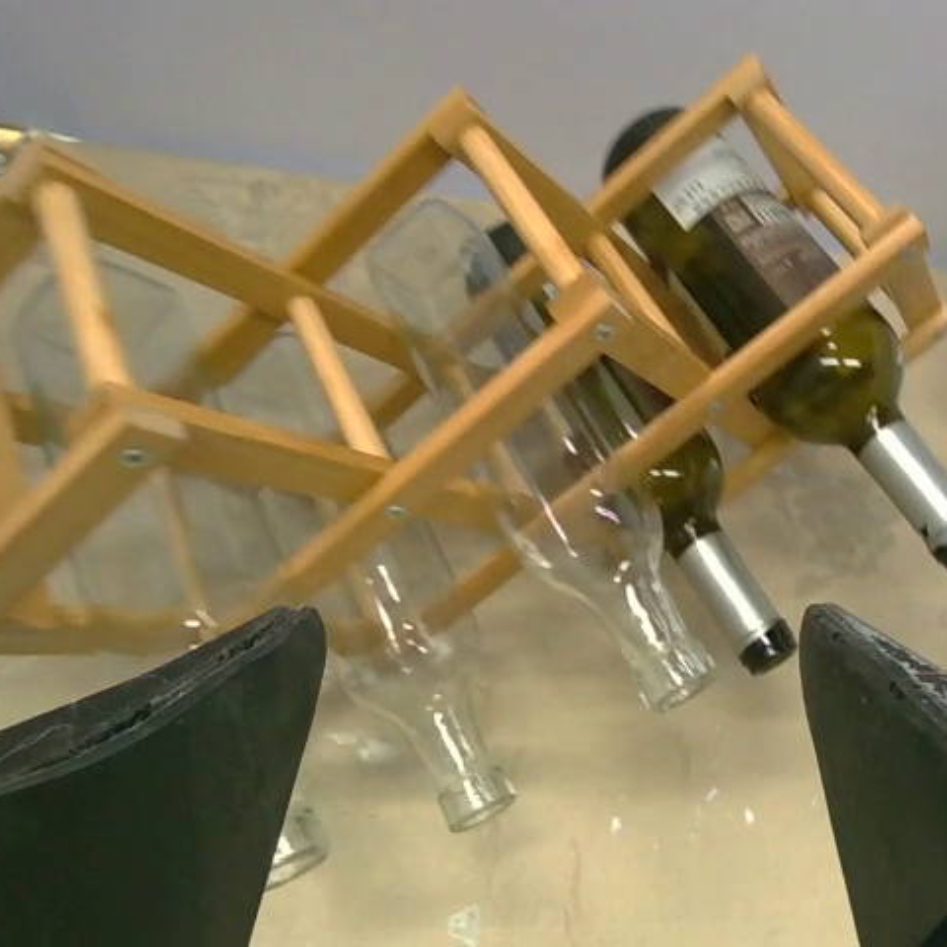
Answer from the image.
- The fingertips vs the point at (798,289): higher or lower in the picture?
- Lower.
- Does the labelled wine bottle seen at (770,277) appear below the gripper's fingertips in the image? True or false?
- False.
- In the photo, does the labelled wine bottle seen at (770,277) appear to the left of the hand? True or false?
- False.
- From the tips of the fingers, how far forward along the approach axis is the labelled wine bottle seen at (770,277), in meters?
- Roughly 0.266 meters.
